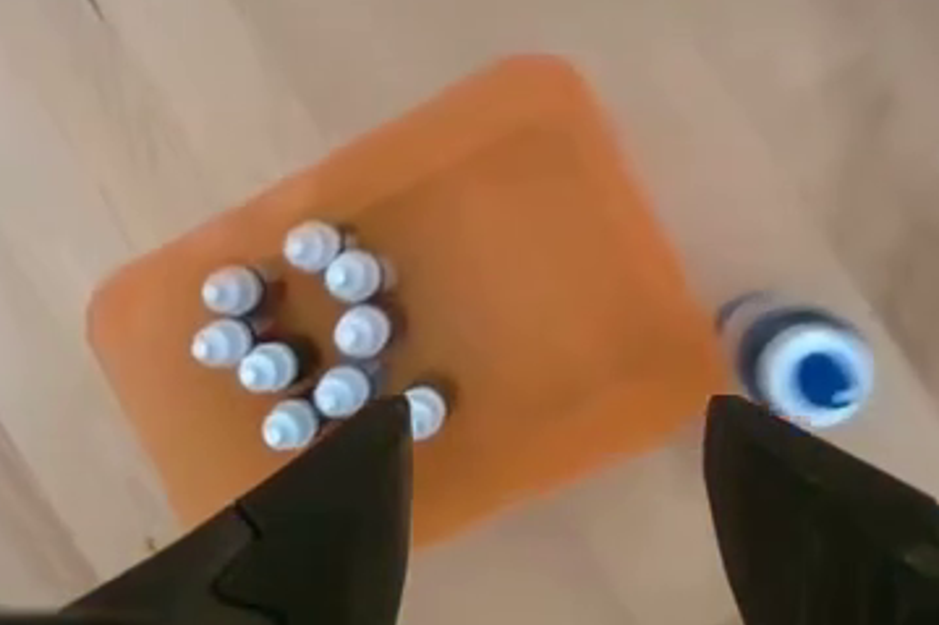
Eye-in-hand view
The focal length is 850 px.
Suppose the blue-capped bottle near <812, 364> gets nudged to the right in the picture; would it end up more centred?
no
To slide the blue-capped bottle near <812, 364> away from the centre of the photo, which side of it should I push, right or left?
left
